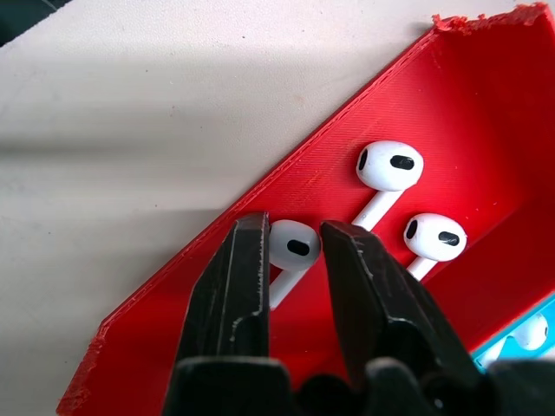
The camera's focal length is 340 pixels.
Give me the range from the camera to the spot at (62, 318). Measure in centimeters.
Approx. 11.3 cm
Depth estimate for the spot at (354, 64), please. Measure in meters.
Approx. 0.102 m
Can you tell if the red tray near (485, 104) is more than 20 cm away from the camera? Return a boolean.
False
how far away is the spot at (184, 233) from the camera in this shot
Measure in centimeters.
Approx. 11.0 cm
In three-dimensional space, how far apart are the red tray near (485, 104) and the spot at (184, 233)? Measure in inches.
Approx. 4.0 in
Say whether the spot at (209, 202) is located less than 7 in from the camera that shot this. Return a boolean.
True
